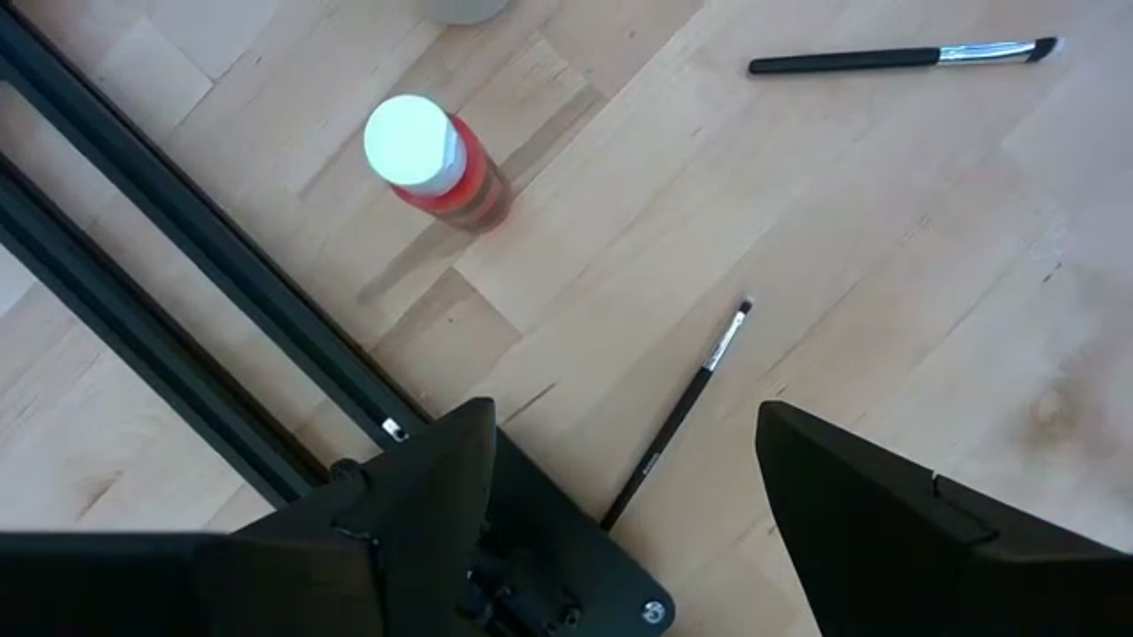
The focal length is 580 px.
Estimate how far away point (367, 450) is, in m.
0.275
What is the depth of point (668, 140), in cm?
26.5
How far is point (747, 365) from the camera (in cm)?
26.9
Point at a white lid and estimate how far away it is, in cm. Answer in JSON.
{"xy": [411, 140], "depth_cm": 17.0}
